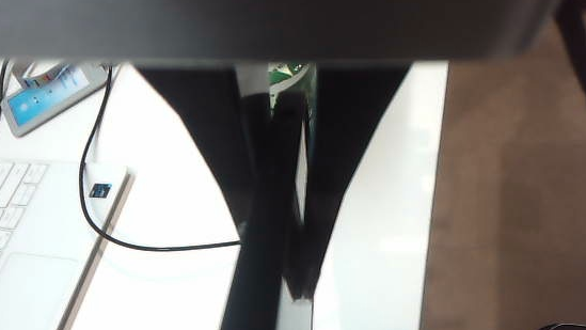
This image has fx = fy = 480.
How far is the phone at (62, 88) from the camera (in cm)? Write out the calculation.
Real size ≈ 10.8 cm
Opposite edges: (8, 120), (100, 66)
Apparent size = √((100 − 8)² + (120 − 66)²) = 107 px
Distance from the camera = focal length × real size / apparent size = 480 × 10.8 / 107 = 48.4 cm
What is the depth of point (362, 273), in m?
0.341
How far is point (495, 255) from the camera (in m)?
1.087
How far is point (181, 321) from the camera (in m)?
0.350
